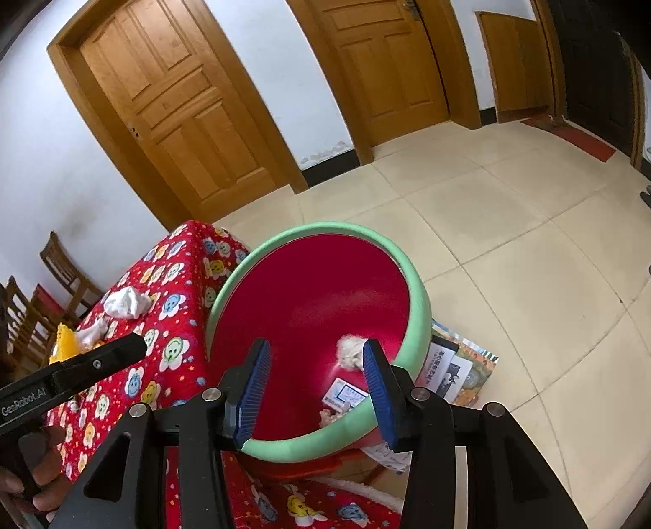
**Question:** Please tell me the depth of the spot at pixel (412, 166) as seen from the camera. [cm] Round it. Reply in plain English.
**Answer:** The spot at pixel (412, 166) lies at roughly 133 centimeters from the camera.

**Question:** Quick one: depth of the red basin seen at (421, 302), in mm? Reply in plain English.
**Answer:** The z-distance from the camera to the red basin seen at (421, 302) is 179 millimeters.

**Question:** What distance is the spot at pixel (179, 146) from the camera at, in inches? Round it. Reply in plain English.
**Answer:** The z-distance from the camera to the spot at pixel (179, 146) is 54 inches.

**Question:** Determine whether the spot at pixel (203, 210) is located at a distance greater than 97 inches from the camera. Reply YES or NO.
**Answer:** NO

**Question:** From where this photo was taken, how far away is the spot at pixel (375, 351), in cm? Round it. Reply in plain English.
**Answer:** The camera is separated from the spot at pixel (375, 351) by 10 centimeters.

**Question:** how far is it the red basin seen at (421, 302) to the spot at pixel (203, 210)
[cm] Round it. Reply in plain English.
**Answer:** Going straight from the red basin seen at (421, 302) to the spot at pixel (203, 210) covers 187 centimeters.

